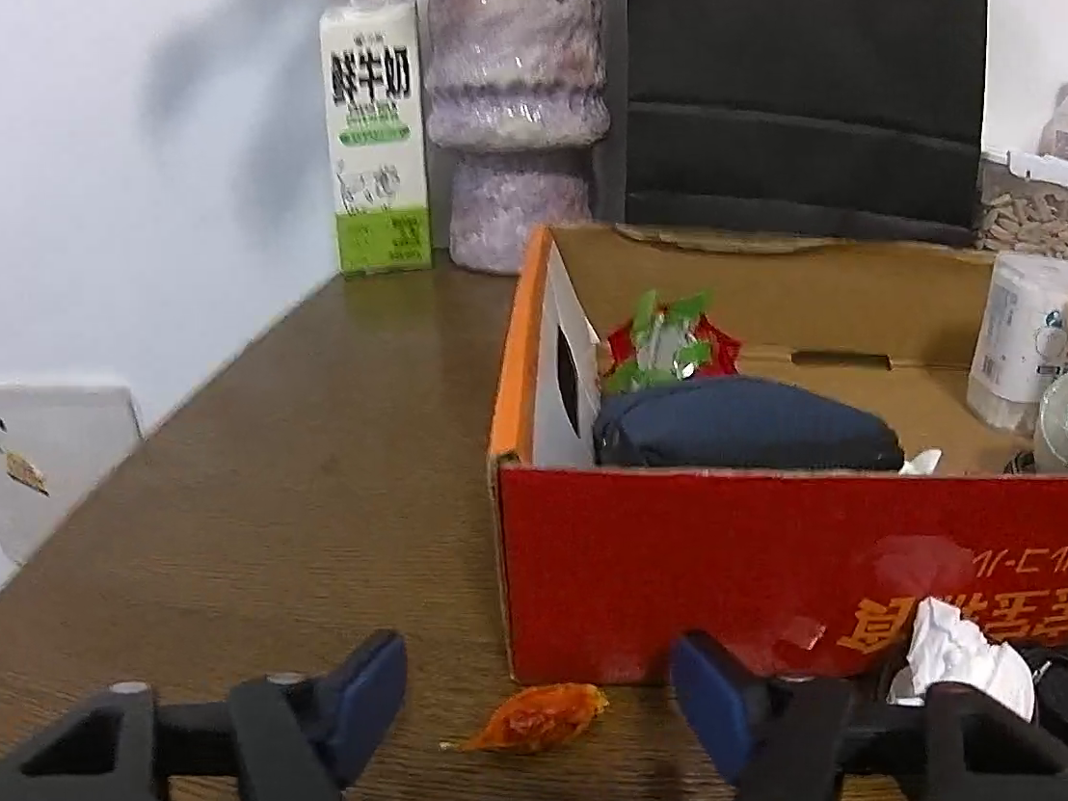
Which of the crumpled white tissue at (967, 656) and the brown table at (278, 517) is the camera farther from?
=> brown table
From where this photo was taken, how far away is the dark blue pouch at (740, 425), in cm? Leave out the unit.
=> 18
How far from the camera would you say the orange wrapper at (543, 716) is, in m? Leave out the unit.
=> 0.17
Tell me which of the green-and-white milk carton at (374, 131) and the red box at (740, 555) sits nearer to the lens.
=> red box
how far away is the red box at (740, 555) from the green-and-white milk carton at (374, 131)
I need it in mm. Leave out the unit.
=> 460
